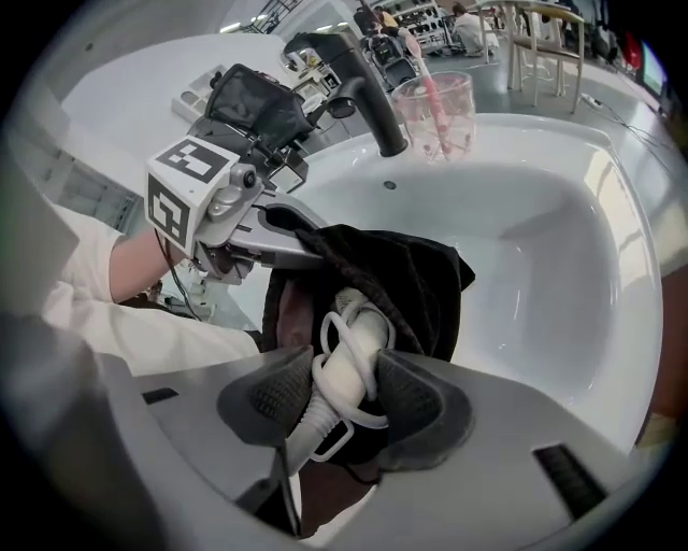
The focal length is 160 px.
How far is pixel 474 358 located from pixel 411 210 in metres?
0.241

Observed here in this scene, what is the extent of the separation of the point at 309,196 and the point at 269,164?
0.382ft

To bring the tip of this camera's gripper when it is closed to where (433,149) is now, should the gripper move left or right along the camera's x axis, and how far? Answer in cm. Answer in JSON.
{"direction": "right", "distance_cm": 11.2}

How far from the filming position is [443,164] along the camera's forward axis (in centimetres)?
16.4

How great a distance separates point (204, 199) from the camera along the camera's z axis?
9.2 cm

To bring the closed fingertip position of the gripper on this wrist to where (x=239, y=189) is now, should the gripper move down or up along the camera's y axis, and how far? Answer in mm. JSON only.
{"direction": "up", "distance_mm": 127}

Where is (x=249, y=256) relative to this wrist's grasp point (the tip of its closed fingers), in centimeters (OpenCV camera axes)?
(-8.5, -6.5, 3.5)

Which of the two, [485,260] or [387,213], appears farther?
[387,213]

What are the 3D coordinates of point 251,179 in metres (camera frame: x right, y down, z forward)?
(-0.094, -0.088, 0.134)

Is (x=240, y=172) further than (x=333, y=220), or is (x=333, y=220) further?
(x=333, y=220)

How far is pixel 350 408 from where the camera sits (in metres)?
0.068

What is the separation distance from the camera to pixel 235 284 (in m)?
0.189

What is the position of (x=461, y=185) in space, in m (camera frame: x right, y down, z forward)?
(0.148, -0.107, 0.170)

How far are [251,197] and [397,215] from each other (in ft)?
0.772

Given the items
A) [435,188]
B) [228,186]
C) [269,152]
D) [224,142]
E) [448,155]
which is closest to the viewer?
[228,186]

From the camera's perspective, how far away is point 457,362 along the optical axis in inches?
6.80

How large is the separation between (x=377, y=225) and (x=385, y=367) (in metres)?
0.290

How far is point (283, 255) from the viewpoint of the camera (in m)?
0.140

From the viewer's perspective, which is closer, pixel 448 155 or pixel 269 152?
pixel 448 155

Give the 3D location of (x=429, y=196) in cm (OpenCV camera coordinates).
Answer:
(12.1, -10.6, 21.2)

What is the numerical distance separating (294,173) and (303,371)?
363mm

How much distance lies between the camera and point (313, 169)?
33.4 centimetres

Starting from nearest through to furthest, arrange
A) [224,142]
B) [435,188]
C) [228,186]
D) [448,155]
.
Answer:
[228,186] < [448,155] < [435,188] < [224,142]

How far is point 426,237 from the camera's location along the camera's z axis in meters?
0.271

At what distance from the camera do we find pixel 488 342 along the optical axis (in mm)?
162

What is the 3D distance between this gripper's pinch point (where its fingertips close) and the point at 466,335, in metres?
0.186

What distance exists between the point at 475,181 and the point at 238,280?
321 mm
